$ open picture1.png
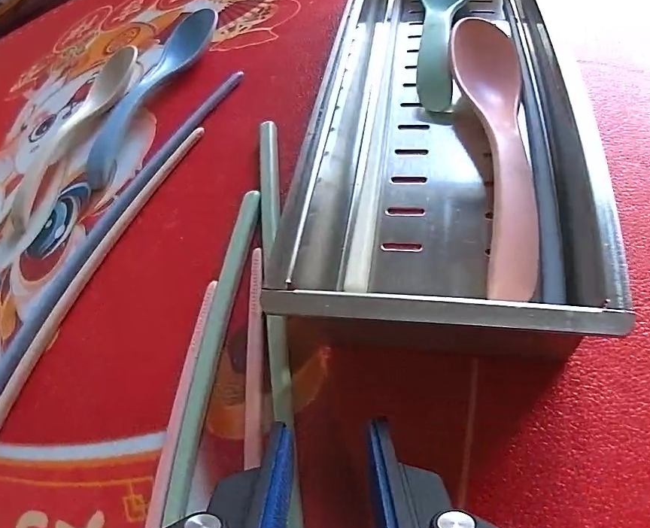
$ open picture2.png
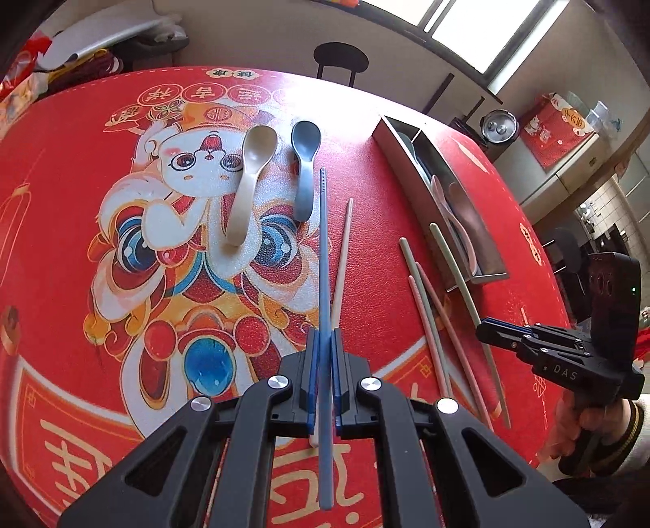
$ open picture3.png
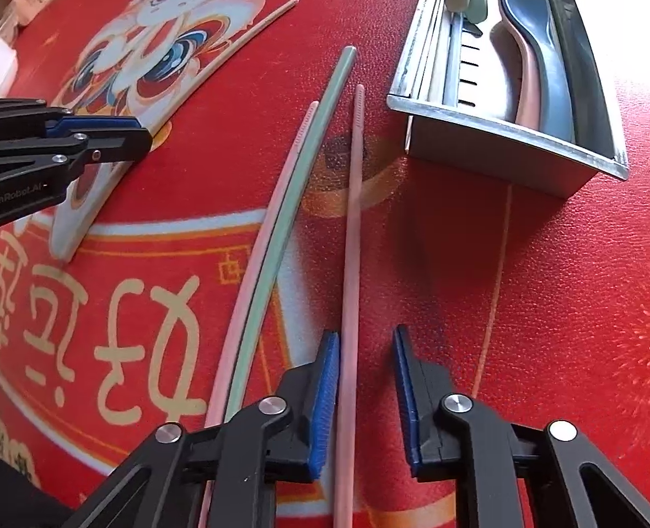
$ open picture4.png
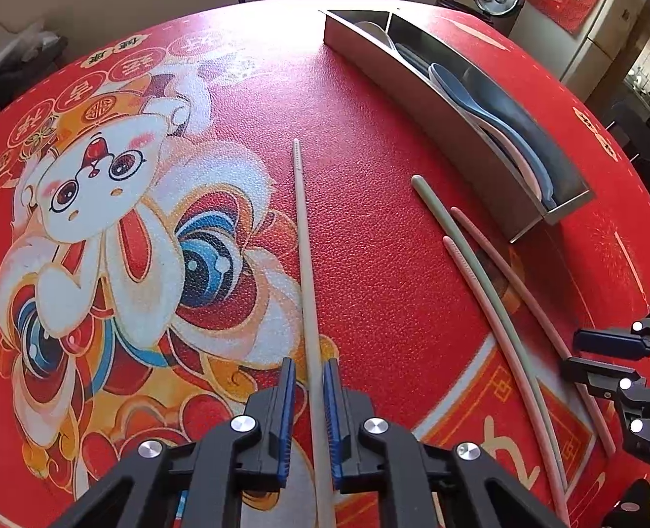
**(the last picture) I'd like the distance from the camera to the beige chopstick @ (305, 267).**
approx. 0.146 m

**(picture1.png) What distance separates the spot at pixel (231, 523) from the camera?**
approx. 0.077 m

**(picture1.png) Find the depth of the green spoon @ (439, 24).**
approx. 0.208 m

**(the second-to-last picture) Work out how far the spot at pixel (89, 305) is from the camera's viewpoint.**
approx. 0.155 m

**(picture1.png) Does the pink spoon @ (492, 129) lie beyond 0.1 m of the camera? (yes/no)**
yes

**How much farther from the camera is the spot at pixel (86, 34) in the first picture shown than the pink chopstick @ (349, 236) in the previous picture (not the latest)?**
0.261 m

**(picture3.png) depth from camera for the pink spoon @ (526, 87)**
approx. 0.123 m

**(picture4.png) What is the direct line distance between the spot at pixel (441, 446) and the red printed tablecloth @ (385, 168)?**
approx. 0.161 m

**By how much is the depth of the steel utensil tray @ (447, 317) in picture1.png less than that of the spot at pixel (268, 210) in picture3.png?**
0.035 m

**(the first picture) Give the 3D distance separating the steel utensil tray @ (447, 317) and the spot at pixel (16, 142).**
approx. 0.370 m

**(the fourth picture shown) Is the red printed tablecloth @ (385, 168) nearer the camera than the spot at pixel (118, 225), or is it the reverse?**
the spot at pixel (118, 225)

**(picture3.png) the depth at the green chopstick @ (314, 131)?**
approx. 0.149 m

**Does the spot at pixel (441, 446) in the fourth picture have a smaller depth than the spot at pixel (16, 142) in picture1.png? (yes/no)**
yes

